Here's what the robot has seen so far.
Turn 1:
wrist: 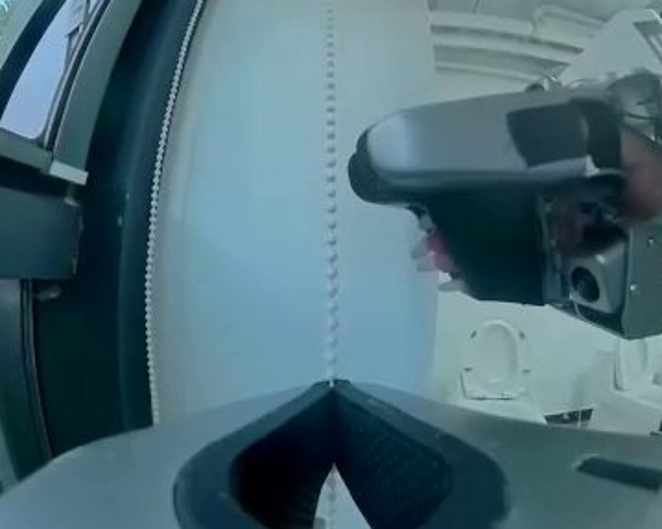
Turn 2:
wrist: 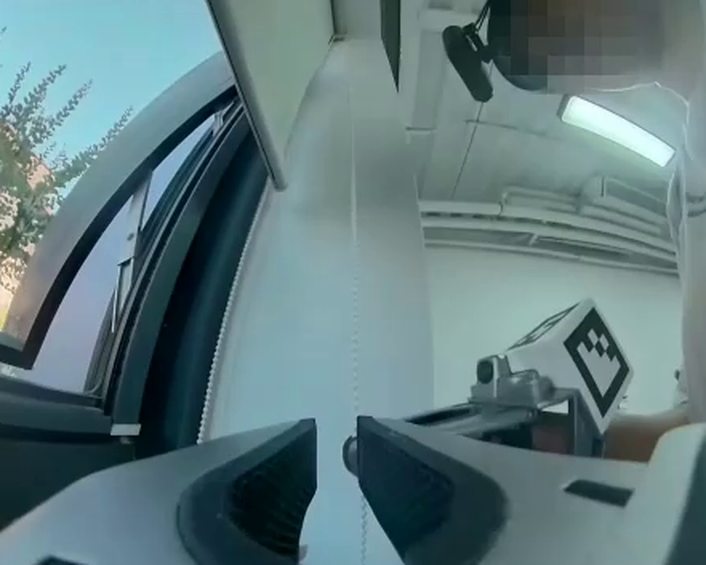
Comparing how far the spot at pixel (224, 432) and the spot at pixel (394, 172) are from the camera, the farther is the spot at pixel (394, 172).
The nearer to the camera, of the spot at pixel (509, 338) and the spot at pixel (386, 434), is the spot at pixel (386, 434).
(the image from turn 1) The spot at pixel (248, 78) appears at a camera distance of 21.5 cm.
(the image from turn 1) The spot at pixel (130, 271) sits 18.6 cm from the camera.
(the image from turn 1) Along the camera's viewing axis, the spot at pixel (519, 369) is 133.1 cm out.
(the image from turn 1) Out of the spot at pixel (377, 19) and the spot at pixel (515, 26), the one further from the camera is the spot at pixel (515, 26).
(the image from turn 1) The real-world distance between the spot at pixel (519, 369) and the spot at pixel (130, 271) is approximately 175.0 cm.
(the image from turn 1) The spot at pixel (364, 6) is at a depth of 19.9 cm.
